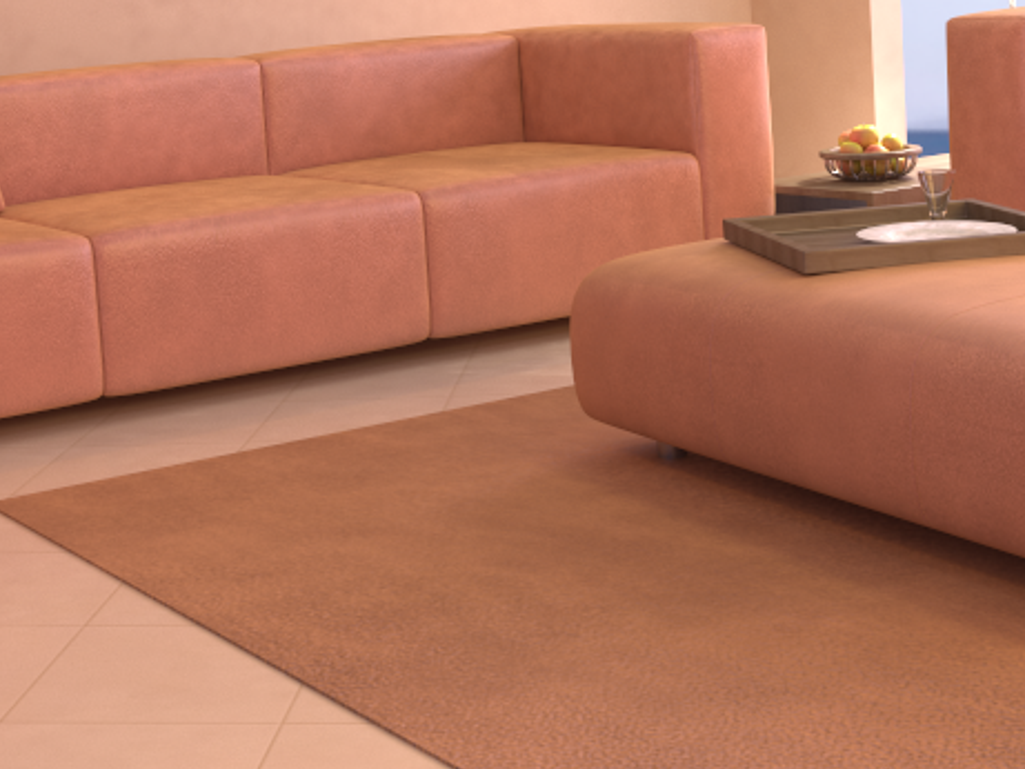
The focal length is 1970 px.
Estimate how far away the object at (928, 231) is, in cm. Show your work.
Edges: (858, 237), (1012, 225)
True size: about 24.3 cm
Apparent size = sqrt((1012 - 858)^2 + (237 - 225)^2) = 154 px
Depth = focal length * true size / apparent size = 1970 * 24.3 / 154 = 310.9 cm
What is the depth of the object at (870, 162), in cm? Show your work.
Edges: (819, 158), (921, 153)
True size: about 24.3 cm
Apparent size = sqrt((921 - 819)^2 + (158 - 153)^2) = 102 px
Depth = focal length * true size / apparent size = 1970 * 24.3 / 102 = 469.3 cm
